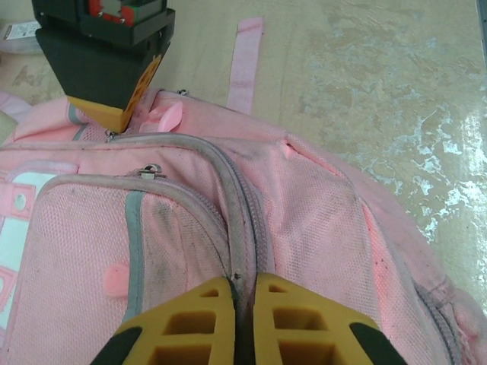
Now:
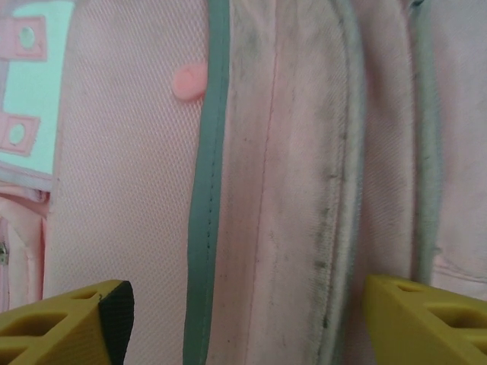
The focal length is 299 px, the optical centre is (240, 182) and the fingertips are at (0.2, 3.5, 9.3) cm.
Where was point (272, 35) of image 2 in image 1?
[182, 263]
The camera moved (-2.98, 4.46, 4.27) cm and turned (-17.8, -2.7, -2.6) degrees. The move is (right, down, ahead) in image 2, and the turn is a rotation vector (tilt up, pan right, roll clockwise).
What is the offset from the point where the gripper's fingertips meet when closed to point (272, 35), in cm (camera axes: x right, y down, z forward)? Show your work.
In image 1: (182, 263)
Lens distortion: small
Without the rotation = (182, 263) rotated by (17.8, 2.7, 2.6) degrees = (197, 166)
Parallax in y = 166 - 35 = 131 px
Pixels from centre = 166 - 182 = -16 px
Depth = (focal length · move down - pixels from centre · move ahead) / parallax = (299 · 4.46 - (-16) · 4.27) / 131 = (1333.54 - (-68.32)) / 131 = 1401.86 / 131 = 10.7 cm
Right of the camera = (x - centre x) · depth / focal length = (272 - 240) · 10.7 / 299 = 1.1 cm
Down from the camera = (y - centre y) · depth / focal length = (35 - 182) · 10.7 / 299 = -5.3 cm
Offset = (right, down, depth) - fingertips = (1.1, -5.3, 10.7) - (0.2, 3.5, 9.3) = (0.9, -8.8, 1.4) cm
Between the fingers? no
